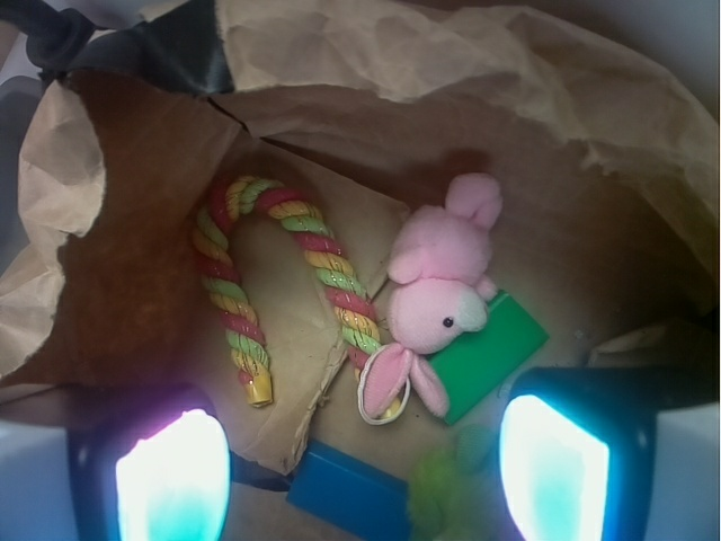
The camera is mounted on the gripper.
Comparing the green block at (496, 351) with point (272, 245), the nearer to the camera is the green block at (496, 351).
